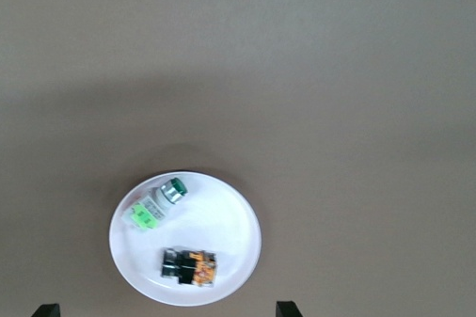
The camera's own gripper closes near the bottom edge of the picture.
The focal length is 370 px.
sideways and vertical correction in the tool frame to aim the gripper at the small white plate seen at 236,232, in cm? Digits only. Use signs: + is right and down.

[+6.9, +4.5]

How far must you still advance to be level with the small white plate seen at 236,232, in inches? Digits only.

11.4

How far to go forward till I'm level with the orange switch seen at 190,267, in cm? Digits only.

27.3

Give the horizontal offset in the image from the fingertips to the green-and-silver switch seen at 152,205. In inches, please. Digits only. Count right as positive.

-1.3

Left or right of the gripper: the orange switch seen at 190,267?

right

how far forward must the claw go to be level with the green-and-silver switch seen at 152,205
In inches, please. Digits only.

10.1

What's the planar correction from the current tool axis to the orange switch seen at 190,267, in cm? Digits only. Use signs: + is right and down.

[+1.1, +8.4]

